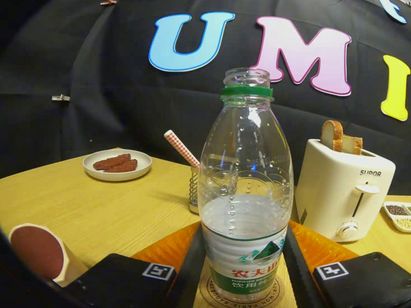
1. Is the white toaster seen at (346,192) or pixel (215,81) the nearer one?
The white toaster seen at (346,192)
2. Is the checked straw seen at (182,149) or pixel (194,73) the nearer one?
The checked straw seen at (182,149)
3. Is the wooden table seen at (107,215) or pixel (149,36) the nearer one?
The wooden table seen at (107,215)
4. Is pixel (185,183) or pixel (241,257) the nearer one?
Pixel (241,257)
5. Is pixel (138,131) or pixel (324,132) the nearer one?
Pixel (324,132)
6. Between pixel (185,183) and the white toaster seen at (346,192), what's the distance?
0.349 metres
